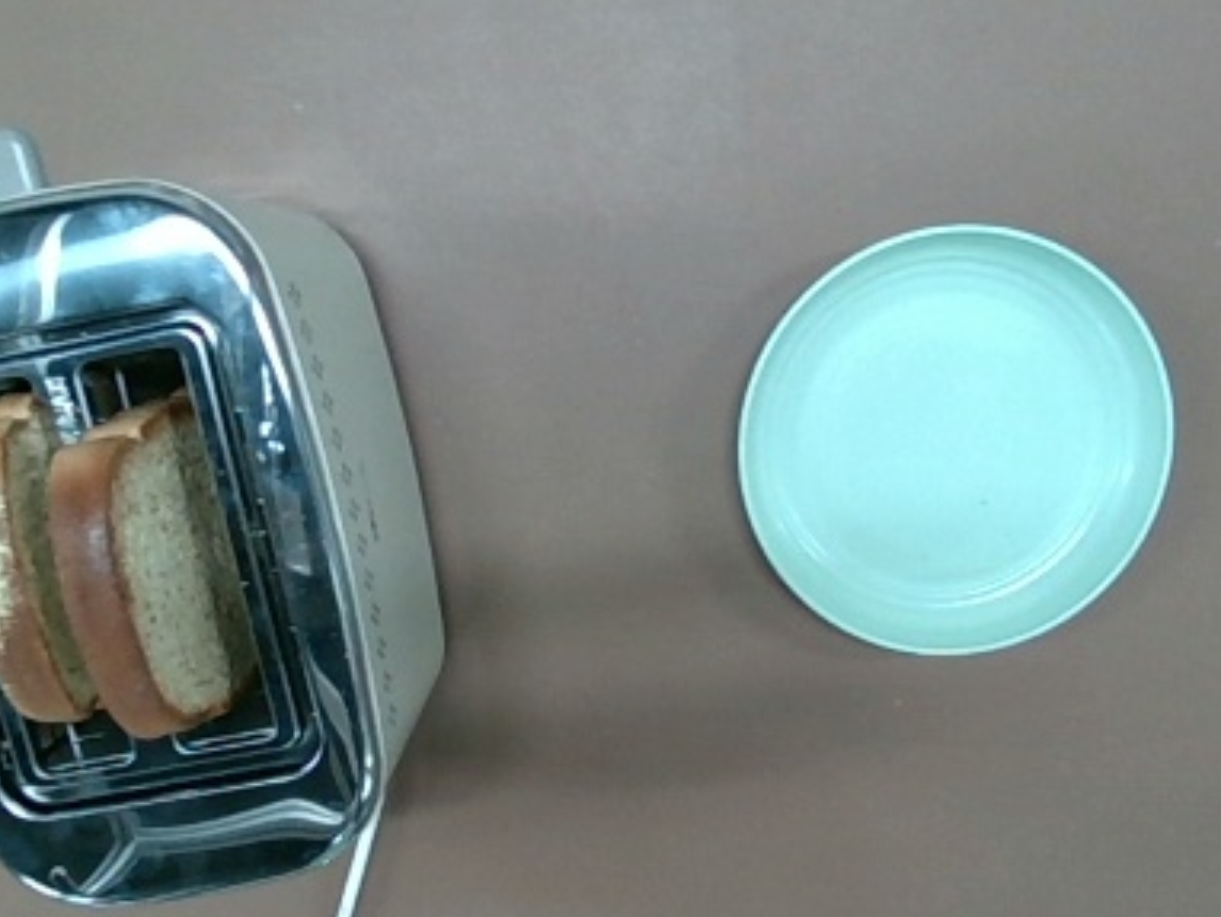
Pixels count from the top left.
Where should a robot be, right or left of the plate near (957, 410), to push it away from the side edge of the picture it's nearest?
Right
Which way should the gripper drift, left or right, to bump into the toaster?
Left
